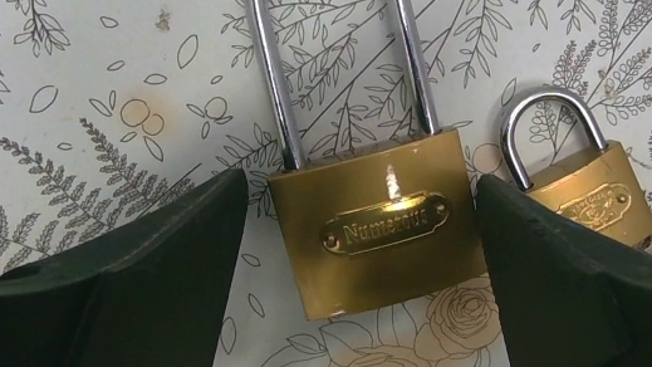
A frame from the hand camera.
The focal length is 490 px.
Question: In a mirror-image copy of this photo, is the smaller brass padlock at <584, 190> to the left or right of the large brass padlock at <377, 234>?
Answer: Left.

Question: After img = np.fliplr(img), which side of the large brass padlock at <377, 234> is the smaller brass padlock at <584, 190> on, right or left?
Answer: Left.

